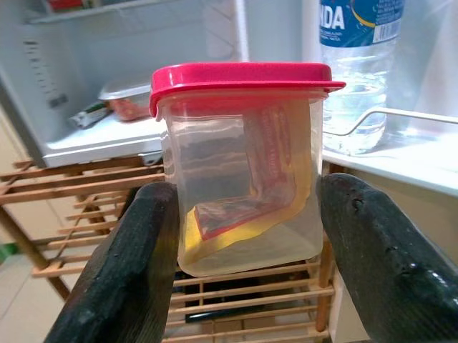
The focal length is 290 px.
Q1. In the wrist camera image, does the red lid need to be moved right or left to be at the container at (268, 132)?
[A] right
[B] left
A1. A

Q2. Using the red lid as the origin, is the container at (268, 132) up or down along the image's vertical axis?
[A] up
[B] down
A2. B

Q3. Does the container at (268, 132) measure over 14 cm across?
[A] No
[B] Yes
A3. A

